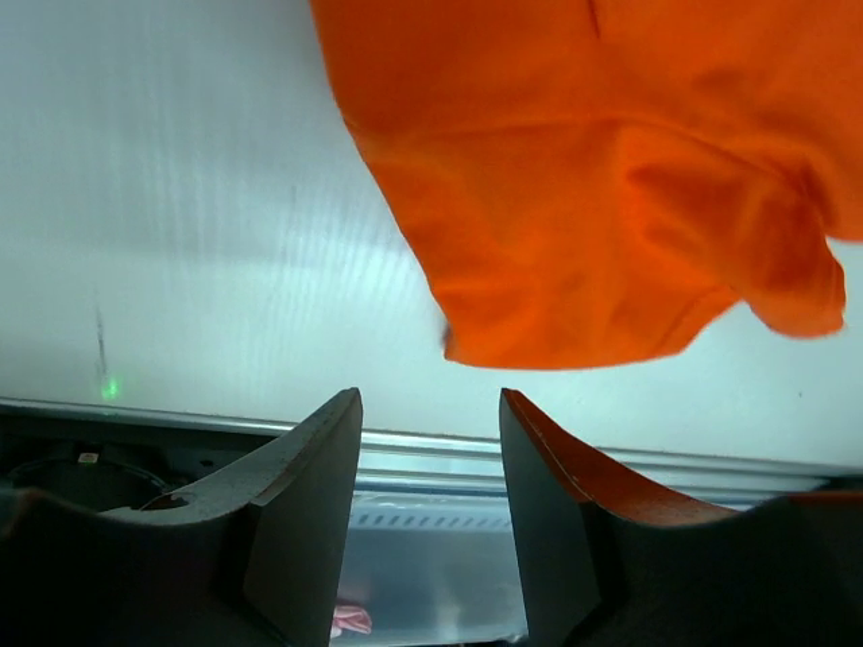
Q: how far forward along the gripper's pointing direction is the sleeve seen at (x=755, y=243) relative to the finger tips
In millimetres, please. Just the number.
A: 48
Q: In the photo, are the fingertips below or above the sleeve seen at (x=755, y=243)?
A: below
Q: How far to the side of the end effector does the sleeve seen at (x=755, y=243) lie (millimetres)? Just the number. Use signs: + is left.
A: -108
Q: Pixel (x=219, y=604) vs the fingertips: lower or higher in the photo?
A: lower
